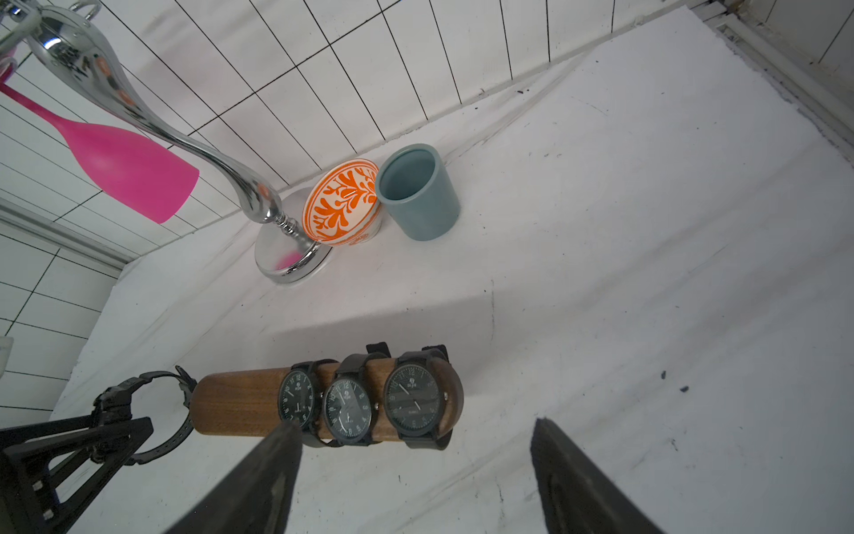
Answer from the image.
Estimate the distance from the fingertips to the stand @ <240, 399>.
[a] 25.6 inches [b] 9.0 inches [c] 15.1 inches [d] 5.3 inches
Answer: b
